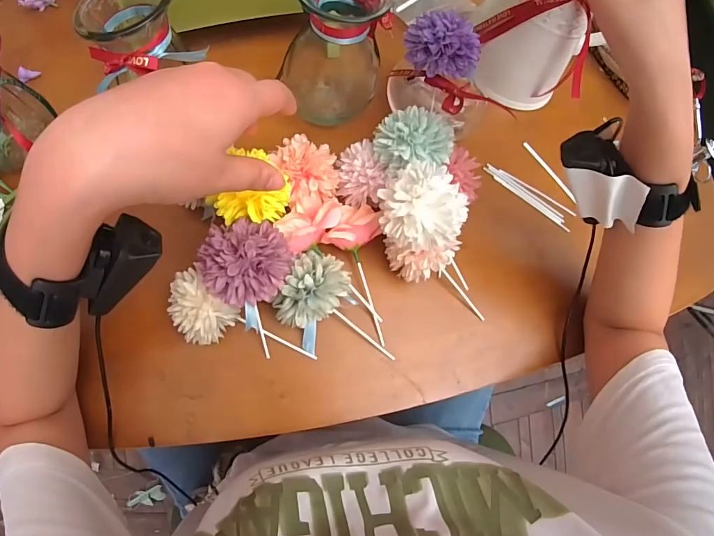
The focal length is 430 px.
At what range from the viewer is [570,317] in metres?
0.362

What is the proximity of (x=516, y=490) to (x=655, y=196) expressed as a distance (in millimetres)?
200

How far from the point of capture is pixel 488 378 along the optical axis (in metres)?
0.356

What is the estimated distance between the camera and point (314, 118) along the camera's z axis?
366mm

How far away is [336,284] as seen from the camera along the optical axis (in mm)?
307

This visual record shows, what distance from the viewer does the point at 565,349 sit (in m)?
0.365

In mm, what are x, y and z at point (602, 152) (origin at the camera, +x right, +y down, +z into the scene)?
(156, -71, 230)

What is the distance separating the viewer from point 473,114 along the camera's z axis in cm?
39.3

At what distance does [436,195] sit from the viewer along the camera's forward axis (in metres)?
0.284

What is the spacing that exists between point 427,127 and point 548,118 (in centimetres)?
24.4

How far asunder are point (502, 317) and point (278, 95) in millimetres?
267

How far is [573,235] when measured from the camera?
397 mm

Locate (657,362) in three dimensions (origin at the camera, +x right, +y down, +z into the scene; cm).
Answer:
(23.0, 7.3, 26.0)

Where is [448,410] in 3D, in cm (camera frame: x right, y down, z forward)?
(13.0, 20.0, 56.7)

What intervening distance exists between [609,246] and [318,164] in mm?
239

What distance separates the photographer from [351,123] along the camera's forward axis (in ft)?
1.242
